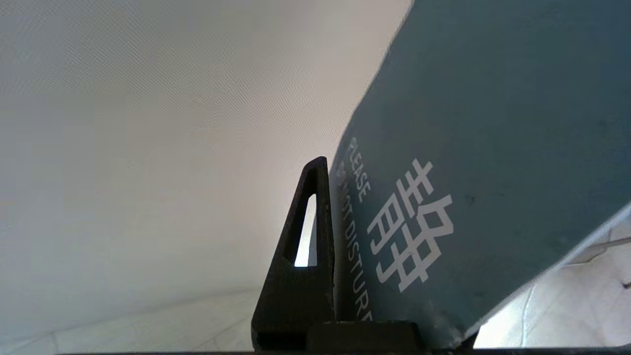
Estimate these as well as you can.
Of the point at (x=590, y=295) and the point at (x=138, y=330), the more distant from the viewpoint is the point at (x=590, y=295).
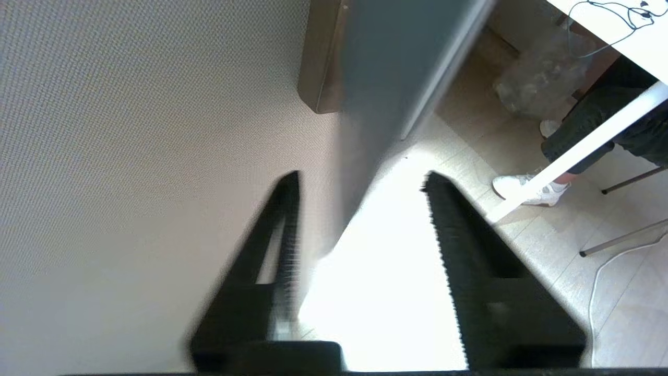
Of the point at (x=547, y=105) and the point at (x=634, y=25), the more distant from the viewpoint is the point at (x=547, y=105).
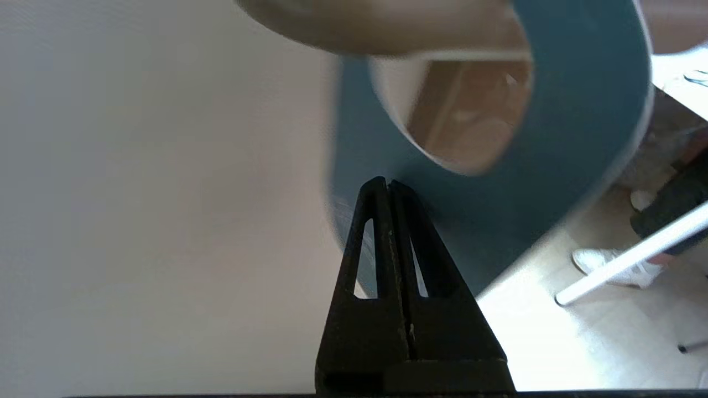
Of the point at (x=529, y=345) and the point at (x=103, y=19), the more distant from the viewpoint is the point at (x=529, y=345).
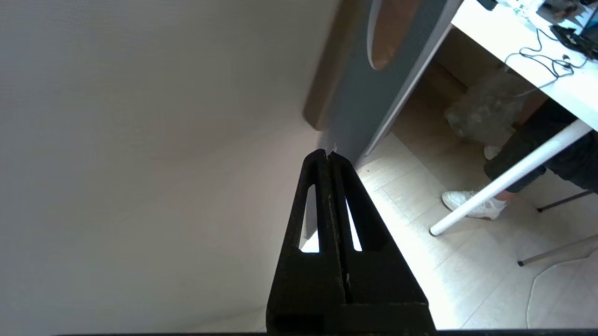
Of the point at (x=127, y=292) and the point at (x=226, y=62), the more distant from the viewpoint is the point at (x=127, y=292).
